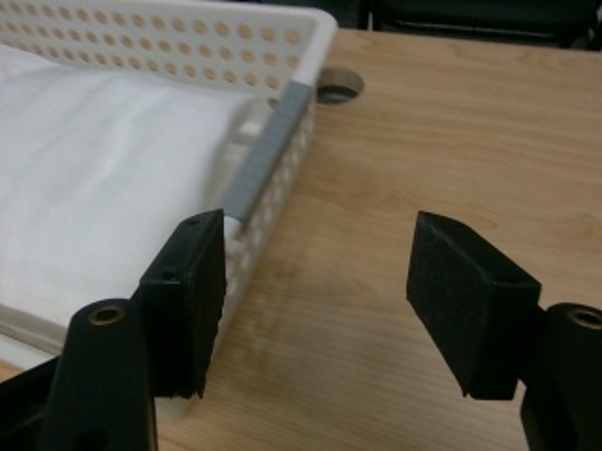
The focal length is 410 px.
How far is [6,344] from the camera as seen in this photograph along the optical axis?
0.133m

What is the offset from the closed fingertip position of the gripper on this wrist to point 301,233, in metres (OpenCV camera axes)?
(-0.002, -0.002, 0.121)

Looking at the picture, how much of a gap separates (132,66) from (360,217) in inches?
7.51

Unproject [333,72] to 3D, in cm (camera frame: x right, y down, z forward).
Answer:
(2.6, -12.2, 32.6)

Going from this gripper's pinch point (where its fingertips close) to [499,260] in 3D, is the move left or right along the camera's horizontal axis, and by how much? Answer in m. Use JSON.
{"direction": "right", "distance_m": 0.035}

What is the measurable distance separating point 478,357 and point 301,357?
0.411ft

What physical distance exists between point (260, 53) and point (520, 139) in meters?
0.176

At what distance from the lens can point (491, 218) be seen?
237 millimetres

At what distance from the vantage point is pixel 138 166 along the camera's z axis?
18.1cm

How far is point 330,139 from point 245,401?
175 millimetres

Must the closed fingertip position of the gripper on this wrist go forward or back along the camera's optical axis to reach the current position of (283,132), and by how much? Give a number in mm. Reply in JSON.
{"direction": "forward", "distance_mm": 54}

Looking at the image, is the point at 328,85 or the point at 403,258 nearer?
the point at 403,258

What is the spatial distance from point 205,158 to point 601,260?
8.22 inches

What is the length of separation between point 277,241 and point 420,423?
0.113 meters

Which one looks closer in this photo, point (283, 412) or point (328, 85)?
point (283, 412)

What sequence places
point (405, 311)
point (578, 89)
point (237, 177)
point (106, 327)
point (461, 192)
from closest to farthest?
point (106, 327), point (237, 177), point (405, 311), point (461, 192), point (578, 89)

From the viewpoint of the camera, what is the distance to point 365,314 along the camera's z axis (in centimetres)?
20.4

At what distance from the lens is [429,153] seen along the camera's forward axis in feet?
0.883

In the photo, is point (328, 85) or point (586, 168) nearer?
point (586, 168)

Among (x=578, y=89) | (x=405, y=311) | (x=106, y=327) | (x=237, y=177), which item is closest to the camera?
(x=106, y=327)

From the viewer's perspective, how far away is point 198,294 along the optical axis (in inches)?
2.93

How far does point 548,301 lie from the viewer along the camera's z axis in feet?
0.680

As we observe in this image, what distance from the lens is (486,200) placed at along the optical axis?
24.5 centimetres

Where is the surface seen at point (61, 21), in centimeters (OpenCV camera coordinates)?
(-16.6, -14.1, 27.1)

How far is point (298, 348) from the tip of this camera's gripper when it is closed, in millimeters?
96

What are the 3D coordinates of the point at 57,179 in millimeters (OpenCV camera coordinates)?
(-111, -21, 179)

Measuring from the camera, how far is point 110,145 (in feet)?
0.618
